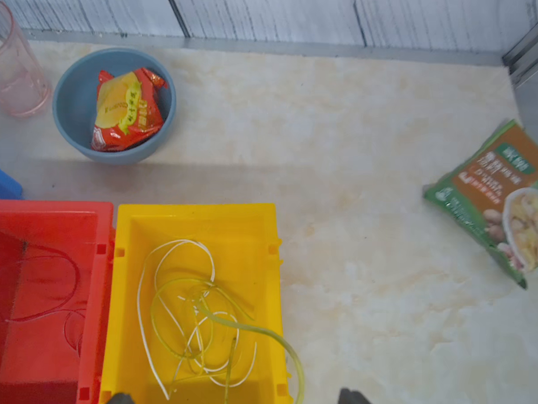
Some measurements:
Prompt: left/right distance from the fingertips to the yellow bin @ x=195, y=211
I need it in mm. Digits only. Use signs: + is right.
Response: -34

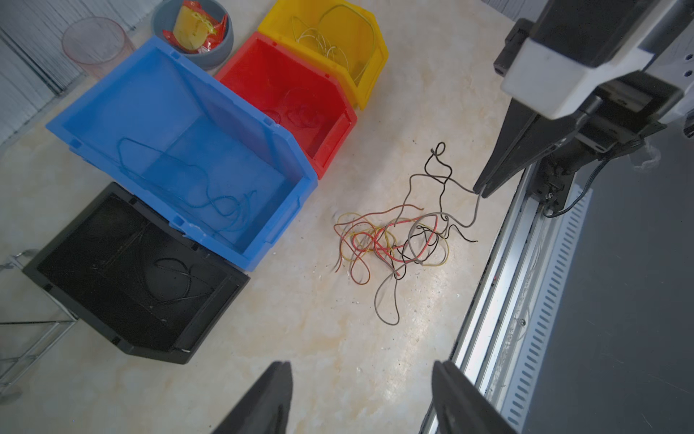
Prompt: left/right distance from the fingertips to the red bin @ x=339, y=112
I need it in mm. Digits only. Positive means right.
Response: -25

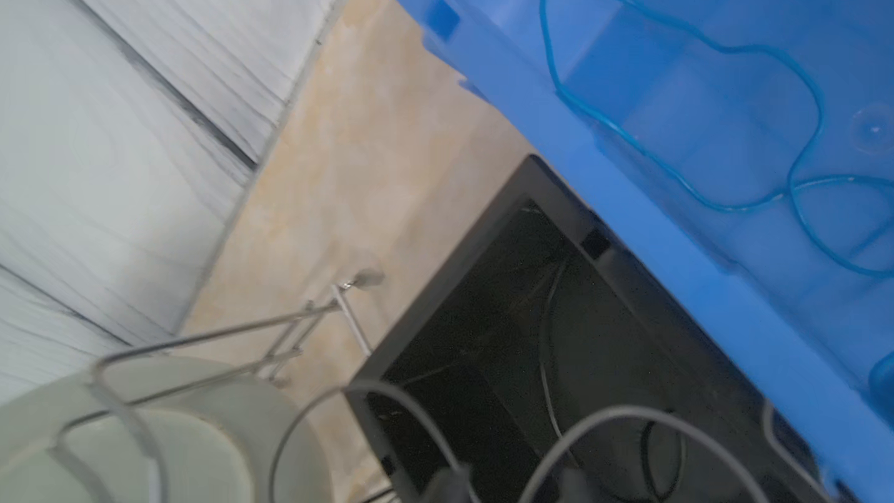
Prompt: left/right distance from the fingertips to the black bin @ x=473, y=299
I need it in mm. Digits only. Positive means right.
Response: -12

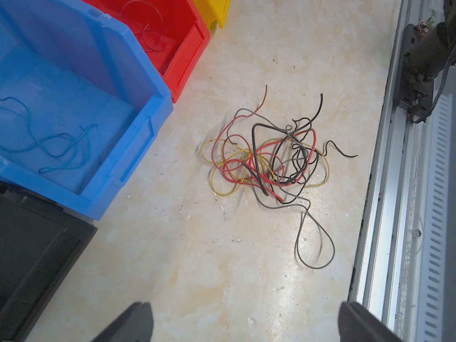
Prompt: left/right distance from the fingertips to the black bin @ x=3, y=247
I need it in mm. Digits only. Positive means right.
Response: -241

